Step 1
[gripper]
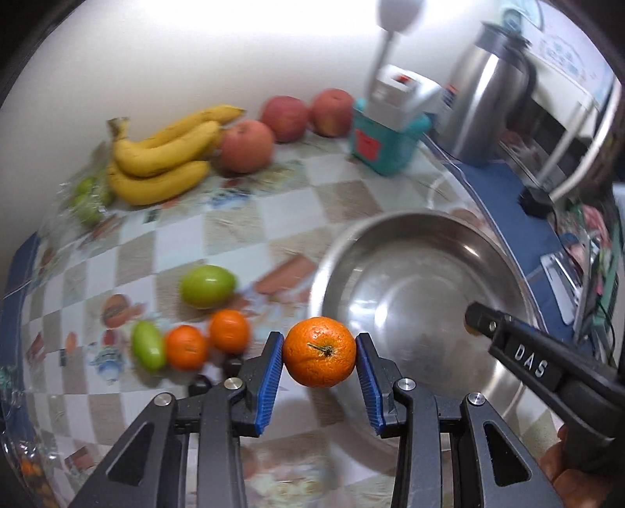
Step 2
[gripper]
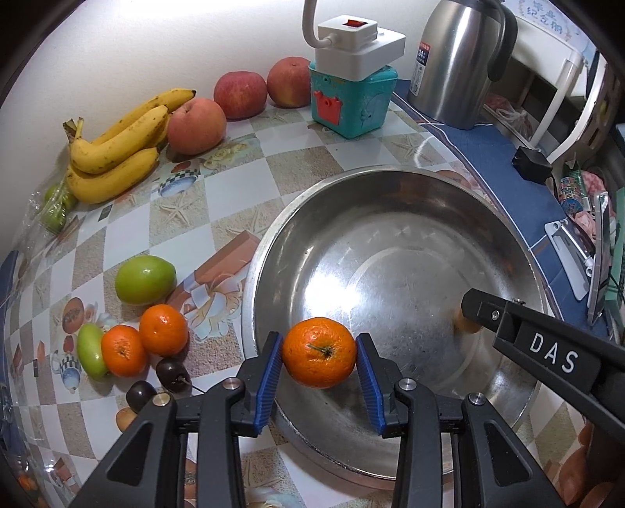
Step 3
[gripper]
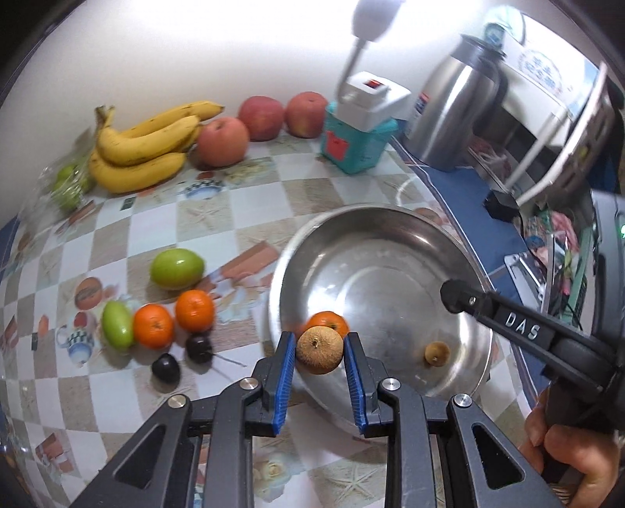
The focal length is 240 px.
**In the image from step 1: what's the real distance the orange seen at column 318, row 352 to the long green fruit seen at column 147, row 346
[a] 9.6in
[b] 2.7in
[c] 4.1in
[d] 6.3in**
d

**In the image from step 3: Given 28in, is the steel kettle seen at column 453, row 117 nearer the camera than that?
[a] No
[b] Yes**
b

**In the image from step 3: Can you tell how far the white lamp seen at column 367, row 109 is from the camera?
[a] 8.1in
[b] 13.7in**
a

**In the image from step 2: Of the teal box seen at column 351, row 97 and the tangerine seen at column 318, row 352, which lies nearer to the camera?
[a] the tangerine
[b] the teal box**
a

